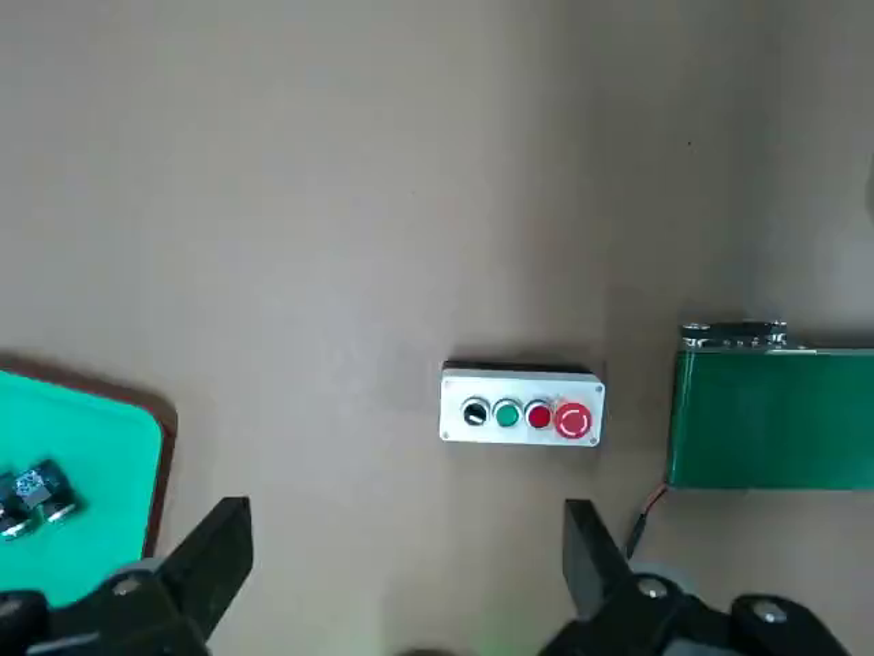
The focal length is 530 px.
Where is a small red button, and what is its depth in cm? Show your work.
Position in the image: (571, 417)
Edges: (556, 420), (591, 420)
Size in pixels = 591 - 556 = 35 px
Real size ≈ 3.6 cm
Distance = focal length × real size / size in pixels = 530 × 3.6 / 35 = 54.5 cm
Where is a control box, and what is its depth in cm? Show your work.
Position in the image: (493, 403)
Edges: (440, 401), (602, 410)
Size in pixels = √((602 - 440)² + (410 - 401)²) = 162 px
Real size ≈ 17.0 cm
Distance = focal length × real size / size in pixels = 530 × 17.0 / 162 = 55.6 cm
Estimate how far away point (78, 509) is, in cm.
64.7
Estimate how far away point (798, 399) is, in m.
0.547
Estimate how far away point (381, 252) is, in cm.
59.0
